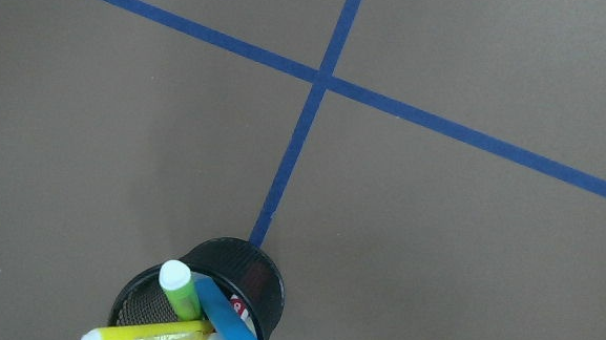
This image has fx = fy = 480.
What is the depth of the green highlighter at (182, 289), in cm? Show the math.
Actual size ≈ 1.4 cm
Opposite edges: (166, 295), (193, 286)
Size in pixels = √((193 − 166)² + (295 − 286)²) = 28 px
Distance from the camera = focal length × actual size ÷ size in pixels = 480 × 1.4 ÷ 28 = 24.0 cm
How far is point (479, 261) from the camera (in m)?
0.32
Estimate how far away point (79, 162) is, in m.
0.37
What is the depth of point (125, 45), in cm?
35.8
